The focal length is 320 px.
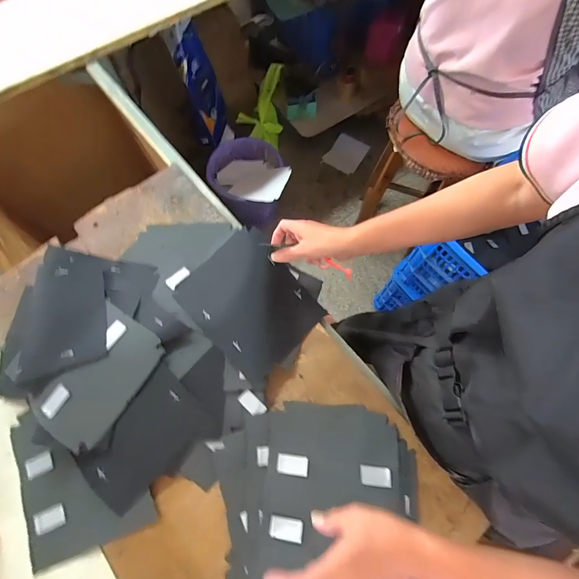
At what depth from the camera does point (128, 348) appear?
0.44m

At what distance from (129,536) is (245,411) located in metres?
0.20

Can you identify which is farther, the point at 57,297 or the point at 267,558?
the point at 57,297

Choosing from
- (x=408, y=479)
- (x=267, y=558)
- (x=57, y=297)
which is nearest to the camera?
(x=267, y=558)

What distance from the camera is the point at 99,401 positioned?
1.394 feet

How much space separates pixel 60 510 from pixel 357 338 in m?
0.49

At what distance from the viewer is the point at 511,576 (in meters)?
0.27

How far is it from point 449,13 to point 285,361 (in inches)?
27.92

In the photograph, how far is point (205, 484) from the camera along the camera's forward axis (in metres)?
0.41

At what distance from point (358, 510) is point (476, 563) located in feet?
0.35

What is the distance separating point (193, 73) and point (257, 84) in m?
0.59

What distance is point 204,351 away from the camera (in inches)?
17.81

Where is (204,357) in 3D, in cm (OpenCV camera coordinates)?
(-11.8, 9.5, 45.0)

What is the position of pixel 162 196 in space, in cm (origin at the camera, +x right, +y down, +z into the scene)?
(-23.2, -17.0, 59.1)

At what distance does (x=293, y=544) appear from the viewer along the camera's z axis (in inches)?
14.83

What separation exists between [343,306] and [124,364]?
101.6 cm

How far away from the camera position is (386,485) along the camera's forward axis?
0.40 m

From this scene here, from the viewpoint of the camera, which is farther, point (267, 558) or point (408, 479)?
point (408, 479)

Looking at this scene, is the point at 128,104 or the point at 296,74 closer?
the point at 128,104

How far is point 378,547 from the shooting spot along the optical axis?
306 mm

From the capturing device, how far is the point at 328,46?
52.36 inches

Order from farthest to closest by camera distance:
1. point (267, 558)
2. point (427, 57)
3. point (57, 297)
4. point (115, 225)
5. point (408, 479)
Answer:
point (427, 57), point (115, 225), point (57, 297), point (408, 479), point (267, 558)

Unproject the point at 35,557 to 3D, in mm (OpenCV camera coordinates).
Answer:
(-314, 331, 399)
